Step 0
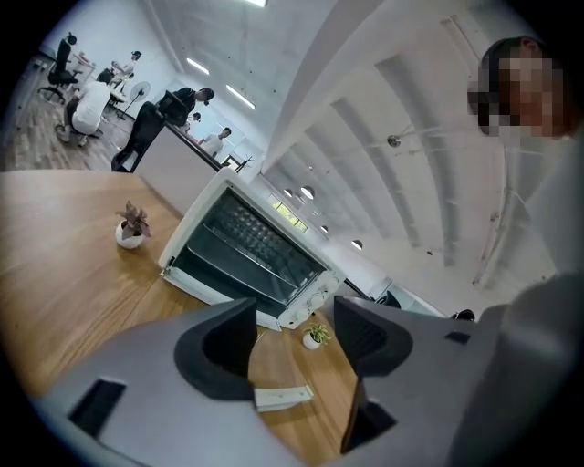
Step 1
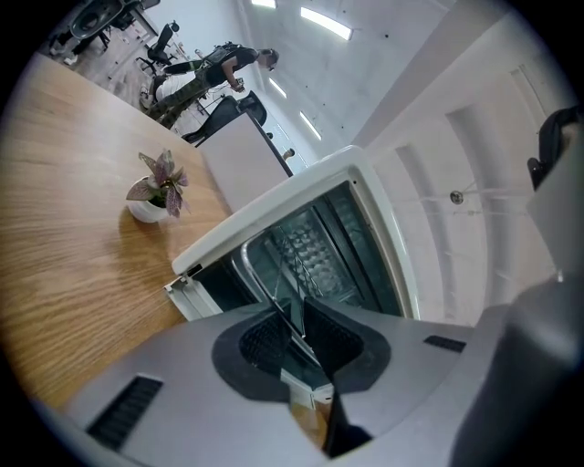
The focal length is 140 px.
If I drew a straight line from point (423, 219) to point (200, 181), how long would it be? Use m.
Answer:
It comes to 3.99 meters.
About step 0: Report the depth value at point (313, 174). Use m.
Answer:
About 5.05 meters from the camera.
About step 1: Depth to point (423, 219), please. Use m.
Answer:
Roughly 2.56 meters.
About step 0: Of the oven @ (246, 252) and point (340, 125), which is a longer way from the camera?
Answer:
point (340, 125)
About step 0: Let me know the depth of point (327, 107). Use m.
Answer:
I'd estimate 2.34 meters.
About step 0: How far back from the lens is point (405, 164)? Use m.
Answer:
It's 2.29 meters away.
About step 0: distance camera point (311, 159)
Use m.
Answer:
4.35 meters, roughly.
